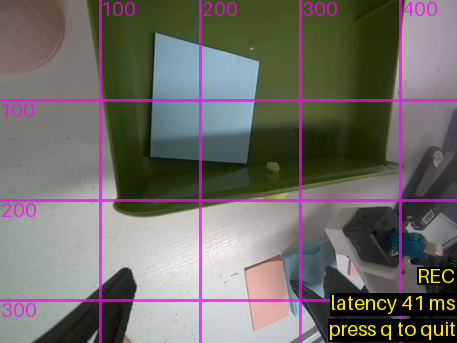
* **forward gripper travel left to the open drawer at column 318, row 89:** 11.6 centimetres
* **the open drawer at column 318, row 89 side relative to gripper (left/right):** right
